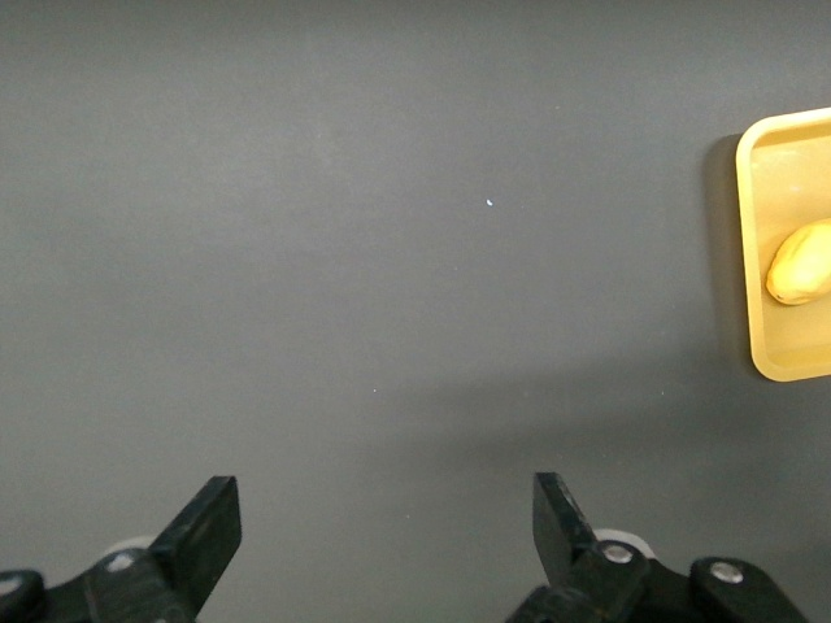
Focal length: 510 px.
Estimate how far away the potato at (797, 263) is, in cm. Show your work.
True size ≈ 7.5 cm
Edges: (797, 230), (797, 305)
Apparent size = 305 − 230 = 75 px
Depth = focal length × true size / apparent size = 510 × 7.5 / 75 = 51.0 cm
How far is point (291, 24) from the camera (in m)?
0.48
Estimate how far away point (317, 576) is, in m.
0.55
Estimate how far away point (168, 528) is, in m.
0.12
